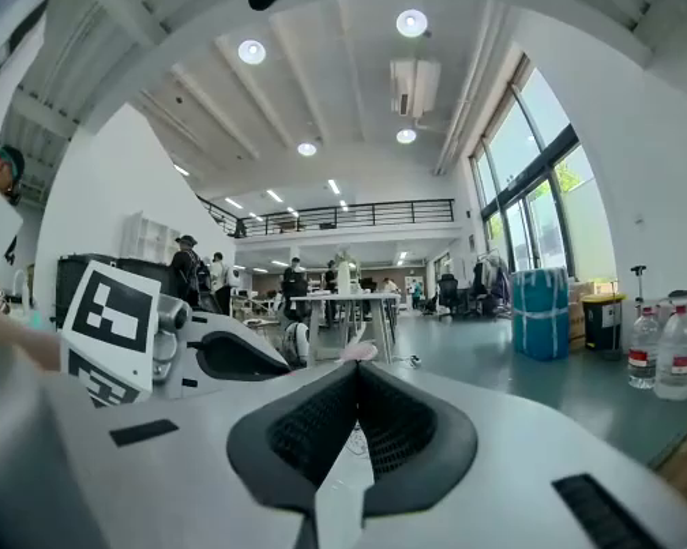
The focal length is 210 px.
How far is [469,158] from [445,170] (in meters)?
0.998

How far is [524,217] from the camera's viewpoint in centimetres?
281.1

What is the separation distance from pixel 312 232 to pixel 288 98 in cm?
386.8

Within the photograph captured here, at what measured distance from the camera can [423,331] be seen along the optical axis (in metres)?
3.603

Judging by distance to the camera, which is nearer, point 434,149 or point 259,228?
point 434,149

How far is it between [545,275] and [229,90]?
723.0 cm

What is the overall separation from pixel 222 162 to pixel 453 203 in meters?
8.112

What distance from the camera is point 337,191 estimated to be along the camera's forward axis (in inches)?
252.45

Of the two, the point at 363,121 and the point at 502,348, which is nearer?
the point at 502,348

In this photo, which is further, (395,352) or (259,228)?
(259,228)

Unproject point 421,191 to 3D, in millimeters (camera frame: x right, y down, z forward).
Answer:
(2332, -2497, 5600)

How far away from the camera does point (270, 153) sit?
627.9 cm

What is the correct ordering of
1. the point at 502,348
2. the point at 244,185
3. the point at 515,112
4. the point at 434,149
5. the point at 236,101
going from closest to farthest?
1. the point at 502,348
2. the point at 515,112
3. the point at 236,101
4. the point at 434,149
5. the point at 244,185

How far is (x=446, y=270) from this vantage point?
20.689 feet

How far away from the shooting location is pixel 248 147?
19.059 ft

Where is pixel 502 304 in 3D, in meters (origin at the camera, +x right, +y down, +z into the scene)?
(3.198, 0.654, 3.474)

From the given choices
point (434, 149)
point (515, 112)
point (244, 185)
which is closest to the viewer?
point (515, 112)

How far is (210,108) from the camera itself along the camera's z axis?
4.036 metres

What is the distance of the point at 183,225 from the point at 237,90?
3.839 meters

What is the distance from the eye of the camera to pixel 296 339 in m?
2.038

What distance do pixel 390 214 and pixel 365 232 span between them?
3.066 ft

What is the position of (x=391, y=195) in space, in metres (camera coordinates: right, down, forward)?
(1.421, -2.355, 5.732)

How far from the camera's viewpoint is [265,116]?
4869 mm
